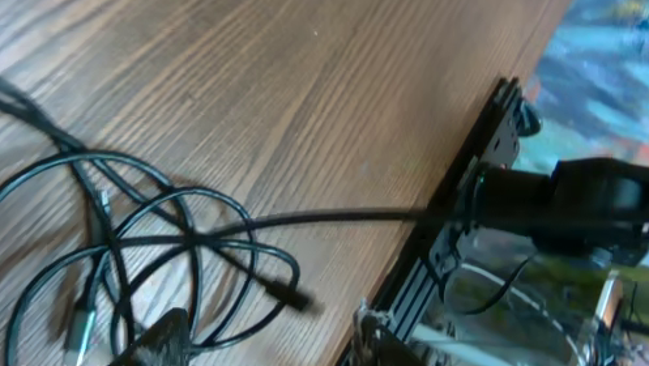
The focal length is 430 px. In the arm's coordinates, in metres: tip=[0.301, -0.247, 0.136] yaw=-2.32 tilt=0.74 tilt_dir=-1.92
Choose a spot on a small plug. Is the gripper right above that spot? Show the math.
Small plug: pixel (77, 339)
Spot straight below the gripper: (79, 205)
Offset right in the picture ~ -0.005 m
Offset up in the picture ~ -0.071 m
Picture right, in the arm's axes = (cos(yaw), sin(yaw)) = (cos(-2.32), sin(-2.32)) = (-0.681, -0.732)
Picture up, in the arm's axes = (-sin(yaw), cos(yaw)) = (0.732, -0.681)
Move = offset right * picture right + offset up * picture up = -0.005 * (-0.681, -0.732) + (-0.071) * (0.732, -0.681) = (-0.049, 0.052) m
Target = tip + move = (0.301, -0.247) + (-0.049, 0.052) = (0.252, -0.195) m
Length of the move = sqrt((-0.049)**2 + 0.052**2) = 0.071 m
Lined up (within 0.02 m)? 0.071 >= 0.02, so no
